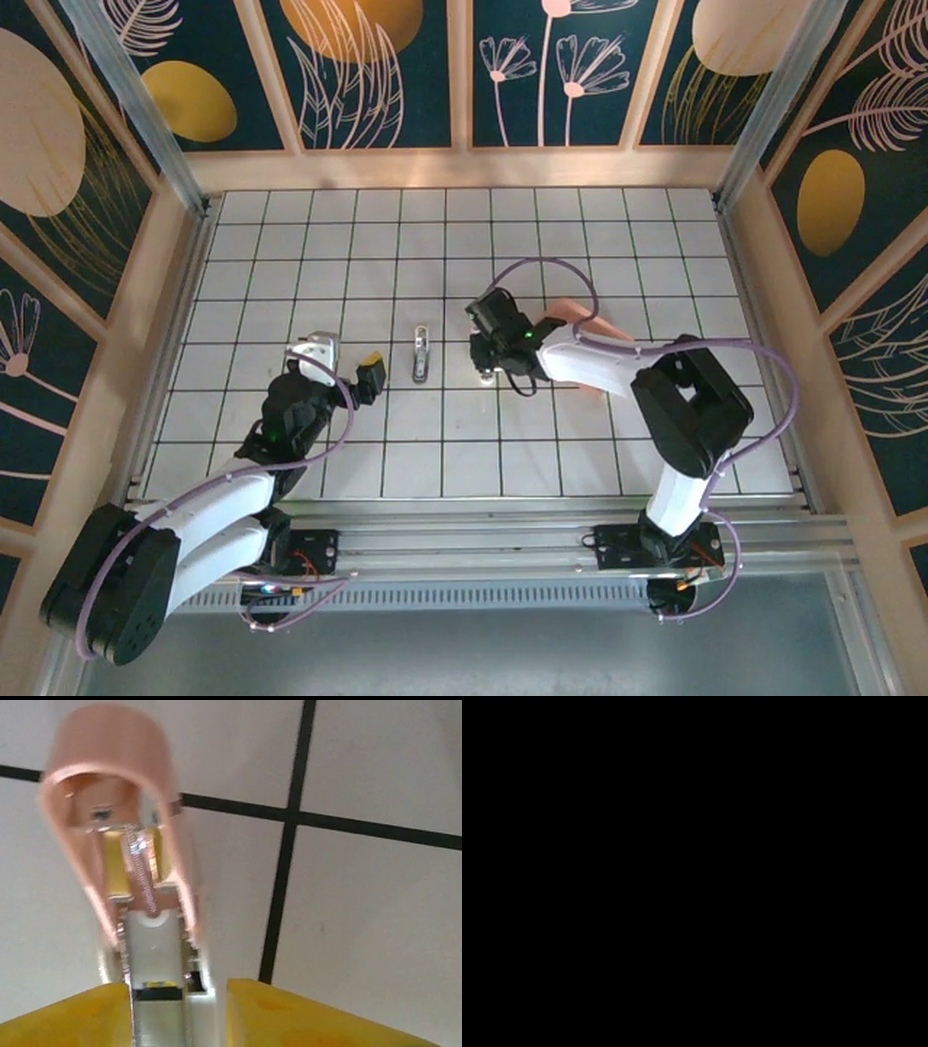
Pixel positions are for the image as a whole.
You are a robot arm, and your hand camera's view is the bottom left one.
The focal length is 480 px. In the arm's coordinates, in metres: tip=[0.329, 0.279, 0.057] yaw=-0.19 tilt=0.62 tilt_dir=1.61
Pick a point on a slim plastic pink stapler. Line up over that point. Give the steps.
Slim plastic pink stapler: at (112, 765)
Where the gripper would land: (193, 983)
Gap right in the image ≈ -0.006 m
Gap up in the image ≈ 0.042 m
Image right, in the arm's axes = (cos(yaw), sin(yaw)) = (cos(-0.19), sin(-0.19)) = (0.982, -0.189)
Image up, in the arm's axes = (-sin(yaw), cos(yaw)) = (0.189, 0.982)
Move = gap right · image right + gap up · image up = -0.006 · (0.982, -0.189) + 0.042 · (0.189, 0.982) = (0.002, 0.042) m
Target = tip + move = (0.329, 0.279) + (0.002, 0.042) = (0.331, 0.321) m
Length of the move = √(0.002² + 0.042²) = 0.042 m
Lined up before moving (within 0.02 m)? 0.042 ≥ 0.02, so no
